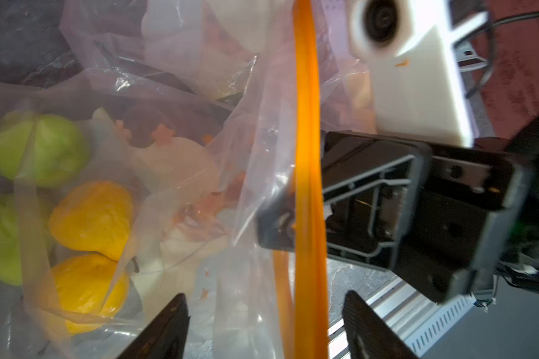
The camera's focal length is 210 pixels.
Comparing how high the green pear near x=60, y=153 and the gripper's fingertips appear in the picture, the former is higher.
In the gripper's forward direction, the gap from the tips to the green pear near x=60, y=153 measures 16 cm.
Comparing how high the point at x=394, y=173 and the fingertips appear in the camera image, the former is higher.
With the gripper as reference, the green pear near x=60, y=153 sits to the left.
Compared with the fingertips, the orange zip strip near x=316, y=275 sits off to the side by 2 cm right.
